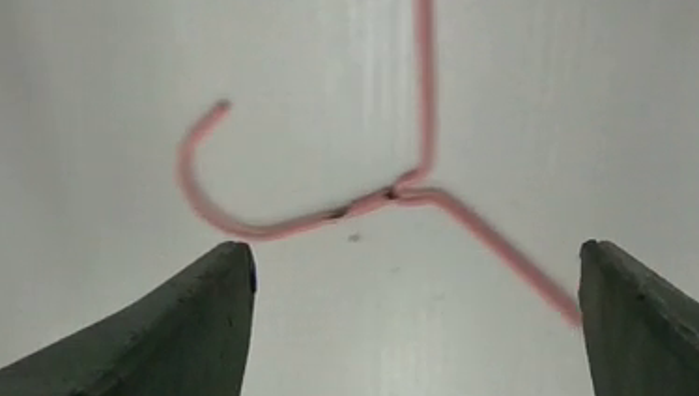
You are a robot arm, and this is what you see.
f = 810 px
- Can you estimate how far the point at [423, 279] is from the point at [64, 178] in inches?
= 6.5
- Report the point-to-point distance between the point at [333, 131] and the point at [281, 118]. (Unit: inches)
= 0.8
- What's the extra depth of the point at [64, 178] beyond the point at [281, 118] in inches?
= 2.3
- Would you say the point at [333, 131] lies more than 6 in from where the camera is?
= yes
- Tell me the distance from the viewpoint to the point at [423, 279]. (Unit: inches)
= 12.8
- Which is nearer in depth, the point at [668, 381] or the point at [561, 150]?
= point at [668, 381]
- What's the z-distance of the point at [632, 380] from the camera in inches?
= 4.3
